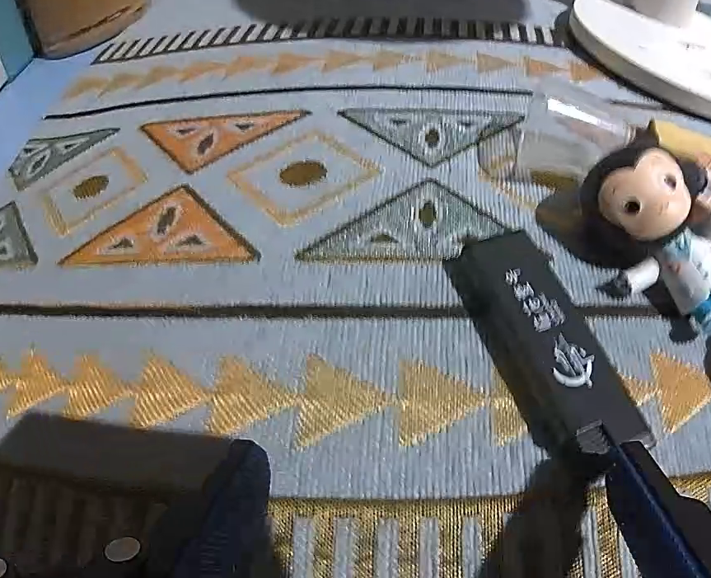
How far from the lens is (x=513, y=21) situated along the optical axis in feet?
0.917

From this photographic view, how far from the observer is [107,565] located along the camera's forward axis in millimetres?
69

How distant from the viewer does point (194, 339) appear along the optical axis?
0.507 ft

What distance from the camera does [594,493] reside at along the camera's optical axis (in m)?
0.116

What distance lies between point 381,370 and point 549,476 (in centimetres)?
5.6

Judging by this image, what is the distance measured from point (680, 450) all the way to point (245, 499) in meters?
0.119

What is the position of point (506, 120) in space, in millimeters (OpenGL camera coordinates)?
(66, 77, -213)

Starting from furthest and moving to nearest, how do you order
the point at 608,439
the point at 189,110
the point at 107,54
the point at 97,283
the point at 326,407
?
the point at 107,54
the point at 189,110
the point at 97,283
the point at 326,407
the point at 608,439

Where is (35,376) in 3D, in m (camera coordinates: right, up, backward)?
(-0.113, -0.028, -0.149)

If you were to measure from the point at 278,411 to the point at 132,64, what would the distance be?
25.3 cm

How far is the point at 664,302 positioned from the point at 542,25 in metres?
0.217

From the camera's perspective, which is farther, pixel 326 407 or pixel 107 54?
pixel 107 54

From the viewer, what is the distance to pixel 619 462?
0.096 metres

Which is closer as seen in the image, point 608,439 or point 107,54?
point 608,439

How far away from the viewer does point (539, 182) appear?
0.617 ft

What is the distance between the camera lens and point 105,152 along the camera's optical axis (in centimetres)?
22.0

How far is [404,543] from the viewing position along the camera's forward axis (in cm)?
11.4

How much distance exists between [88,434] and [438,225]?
0.448 ft

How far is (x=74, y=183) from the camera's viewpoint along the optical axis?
0.208 metres

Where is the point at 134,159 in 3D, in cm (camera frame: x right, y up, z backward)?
(-10.3, 5.9, -21.3)

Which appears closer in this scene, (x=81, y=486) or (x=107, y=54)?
(x=81, y=486)

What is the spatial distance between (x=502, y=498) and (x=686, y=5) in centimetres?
32.7

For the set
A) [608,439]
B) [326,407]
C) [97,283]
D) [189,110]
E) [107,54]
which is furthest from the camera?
[107,54]
